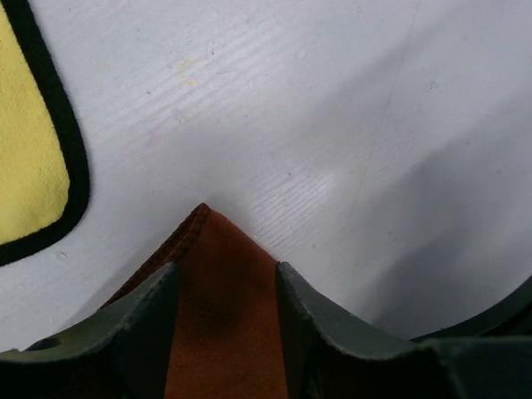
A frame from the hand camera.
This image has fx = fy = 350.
What depth does the camera see the yellow towel at (11, 181) at, in centimetres?
16.0 cm
Quick one: fingertip distance to the rust-brown terry towel at (227, 366), in centimetres?
7.0 cm
Quick one: lateral offset from the jaws to the yellow towel at (11, 181), in centimetres?
10.0 cm left
